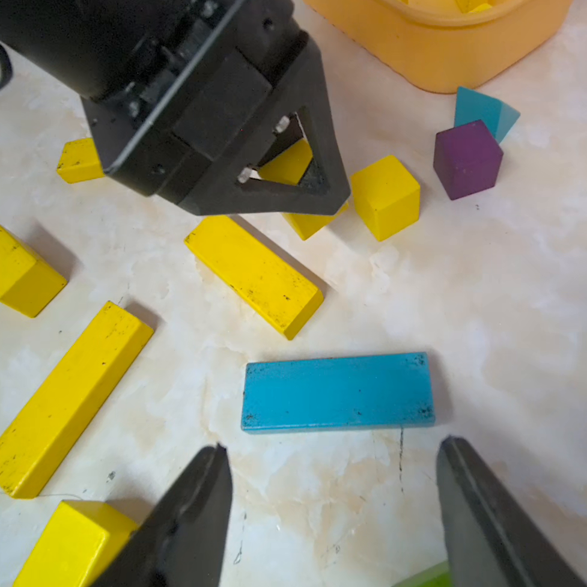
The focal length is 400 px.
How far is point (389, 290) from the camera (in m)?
0.23
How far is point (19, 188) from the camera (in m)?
0.32
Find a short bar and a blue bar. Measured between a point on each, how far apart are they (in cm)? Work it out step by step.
Short bar: pixel (255, 273), depth: about 23.1 cm
Blue bar: pixel (335, 390), depth: about 19.2 cm
Difference in the image plane: about 6.6 cm
Depth difference = 23.1 - 19.2 = 3.9 cm
Straight-line distance = sqrt(difference in the image plane^2 + depth difference^2) = sqrt(6.6^2 + 3.9^2) = 7.7 cm
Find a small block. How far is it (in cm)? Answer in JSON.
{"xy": [11, 267], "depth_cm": 24.2}
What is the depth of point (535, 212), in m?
0.24
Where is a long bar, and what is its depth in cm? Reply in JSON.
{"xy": [68, 399], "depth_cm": 21.0}
